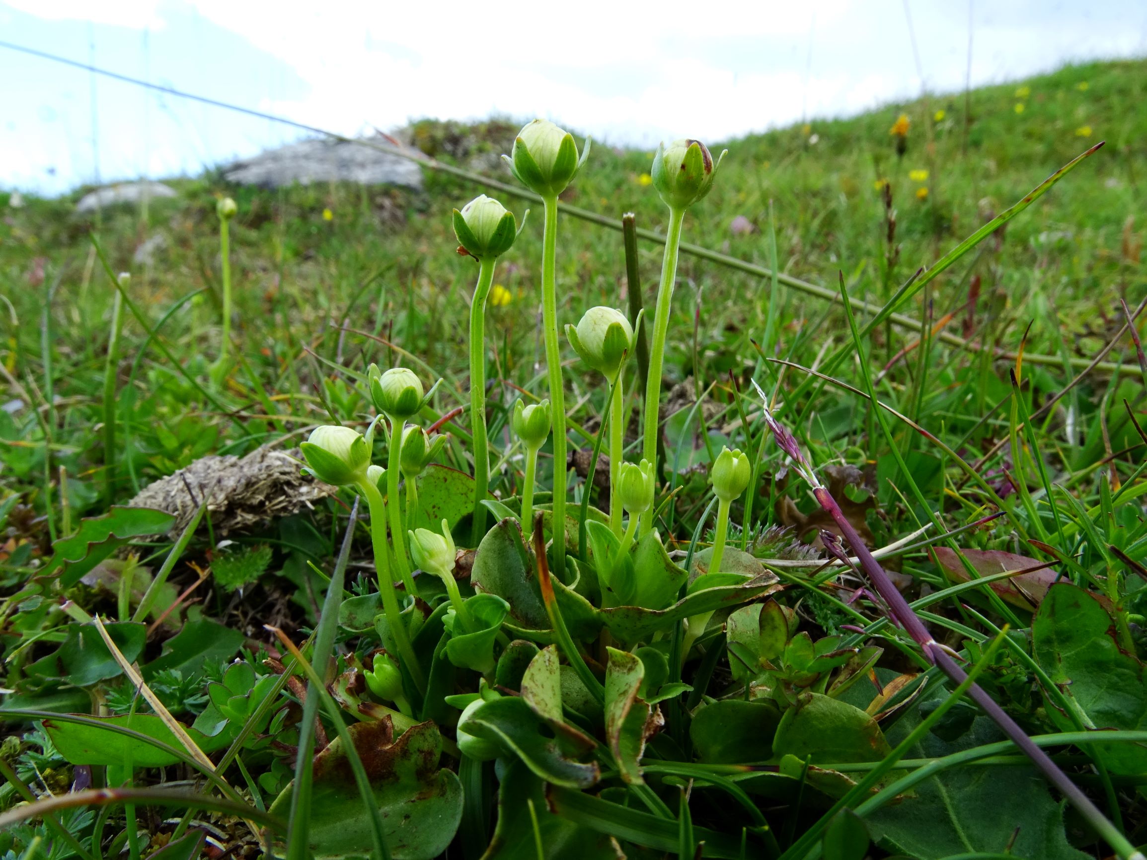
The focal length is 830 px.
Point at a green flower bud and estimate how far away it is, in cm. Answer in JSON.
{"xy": [545, 157], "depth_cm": 11.8}
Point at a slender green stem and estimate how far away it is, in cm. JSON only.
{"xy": [555, 372], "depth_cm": 12.2}
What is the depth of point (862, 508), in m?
0.163
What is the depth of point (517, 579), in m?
0.126
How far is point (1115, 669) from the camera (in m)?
0.117
